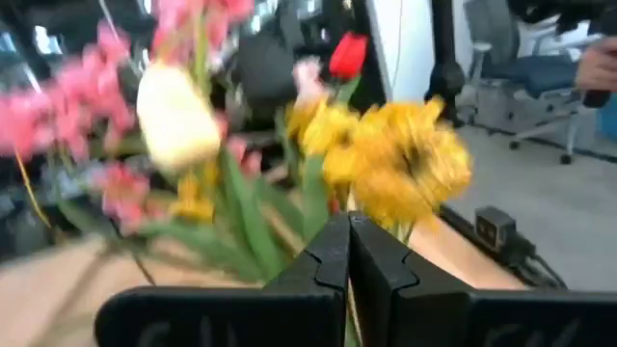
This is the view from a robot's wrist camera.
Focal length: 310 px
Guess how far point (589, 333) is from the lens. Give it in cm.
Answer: 3.5
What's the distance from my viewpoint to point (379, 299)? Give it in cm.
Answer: 6.9
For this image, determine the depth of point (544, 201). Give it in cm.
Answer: 169.5
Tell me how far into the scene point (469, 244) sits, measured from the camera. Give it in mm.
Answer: 461
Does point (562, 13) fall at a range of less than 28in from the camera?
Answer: yes
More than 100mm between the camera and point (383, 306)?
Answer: no
